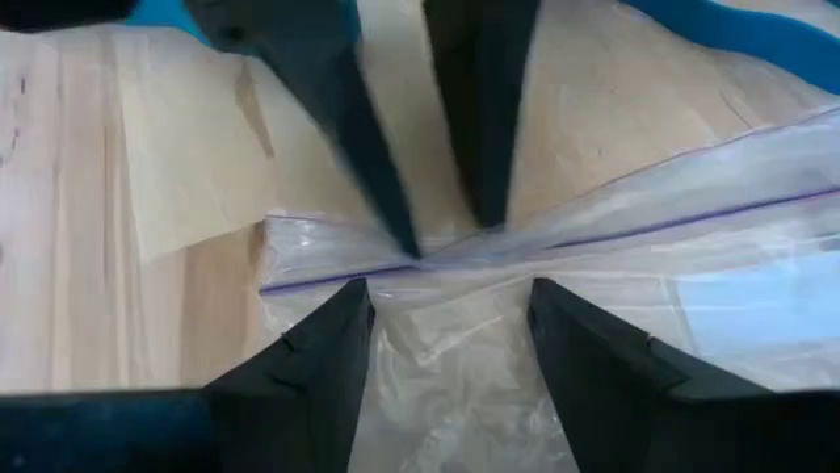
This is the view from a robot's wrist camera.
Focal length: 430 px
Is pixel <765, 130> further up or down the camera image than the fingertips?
up
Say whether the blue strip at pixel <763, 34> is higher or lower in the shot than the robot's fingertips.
higher
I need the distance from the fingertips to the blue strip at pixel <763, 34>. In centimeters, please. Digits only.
13.9
